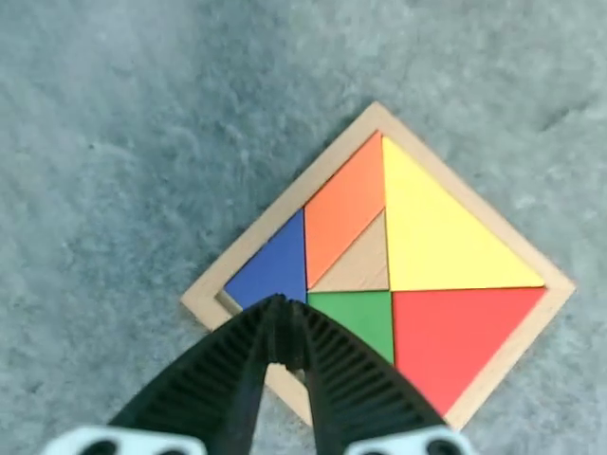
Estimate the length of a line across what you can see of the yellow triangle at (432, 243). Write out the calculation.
Physical span ≈ 4.9 cm
Edges: (391, 289), (465, 209)
Apparent span = √((465 - 391)² + (289 - 209)²) = 109 px
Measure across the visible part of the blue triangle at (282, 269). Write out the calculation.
Physical span ≈ 2.6 cm
Edges: (261, 248), (306, 292)
Apparent span = √((306 - 261)² + (292 - 248)²) = 63 px
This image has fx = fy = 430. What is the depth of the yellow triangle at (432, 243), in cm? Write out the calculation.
Depth = focal length × physical span / apparent span = 430 × 4.9 / 109 = 19.3 cm
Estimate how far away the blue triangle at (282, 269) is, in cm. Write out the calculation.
Depth = focal length × physical span / apparent span = 430 × 2.6 / 63 = 17.7 cm
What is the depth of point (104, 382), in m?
0.17
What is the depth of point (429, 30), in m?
0.21
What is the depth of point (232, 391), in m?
0.09
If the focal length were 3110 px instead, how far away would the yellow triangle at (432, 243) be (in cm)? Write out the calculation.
Depth = focal length × physical span / apparent span = 3110 × 4.9 / 109 = 139.8 cm
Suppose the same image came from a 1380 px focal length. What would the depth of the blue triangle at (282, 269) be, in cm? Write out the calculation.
Depth = focal length × physical span / apparent span = 1380 × 2.6 / 63 = 57.0 cm
